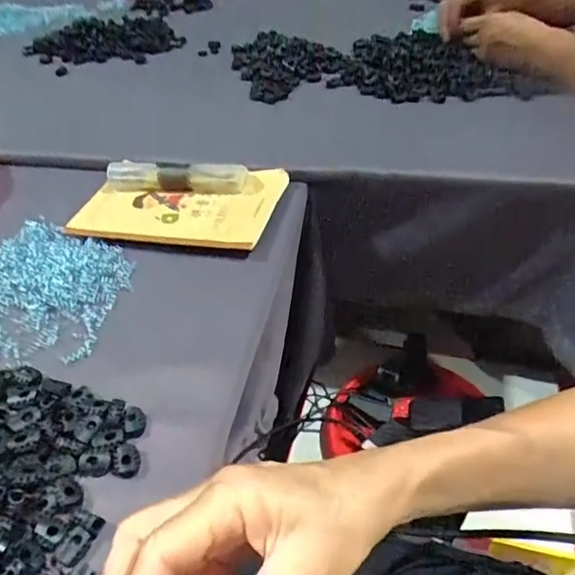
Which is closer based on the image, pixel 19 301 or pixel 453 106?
pixel 19 301

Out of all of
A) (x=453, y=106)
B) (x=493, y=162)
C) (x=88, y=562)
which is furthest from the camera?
(x=493, y=162)

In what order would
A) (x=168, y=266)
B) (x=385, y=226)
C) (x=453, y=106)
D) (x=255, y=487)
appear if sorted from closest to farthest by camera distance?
(x=255, y=487) → (x=168, y=266) → (x=385, y=226) → (x=453, y=106)

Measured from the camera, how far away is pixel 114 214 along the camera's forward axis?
0.593 m

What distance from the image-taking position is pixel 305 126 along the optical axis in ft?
3.112

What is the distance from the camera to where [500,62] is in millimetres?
758

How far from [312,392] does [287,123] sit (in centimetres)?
48.1

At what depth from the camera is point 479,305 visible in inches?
27.74

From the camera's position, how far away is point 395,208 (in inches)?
24.41

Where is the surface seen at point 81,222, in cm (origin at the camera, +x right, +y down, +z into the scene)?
(-22.8, -7.2, 59.1)

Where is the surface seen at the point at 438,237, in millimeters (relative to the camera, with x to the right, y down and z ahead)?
(184, -60, 642)

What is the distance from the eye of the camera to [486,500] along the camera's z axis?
275 mm

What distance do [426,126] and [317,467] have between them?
71.1 cm

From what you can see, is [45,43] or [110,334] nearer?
[110,334]

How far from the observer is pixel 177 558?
0.665ft

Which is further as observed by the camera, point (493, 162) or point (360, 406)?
point (493, 162)

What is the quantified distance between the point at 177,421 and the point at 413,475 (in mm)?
204

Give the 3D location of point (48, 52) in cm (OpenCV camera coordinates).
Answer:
(-46.8, -46.0, 105.3)

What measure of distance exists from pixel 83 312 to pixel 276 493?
1.063 feet

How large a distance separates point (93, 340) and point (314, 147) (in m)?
0.673

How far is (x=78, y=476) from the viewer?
0.354 metres

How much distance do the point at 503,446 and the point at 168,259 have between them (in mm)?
366

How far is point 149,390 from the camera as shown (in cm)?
40.7
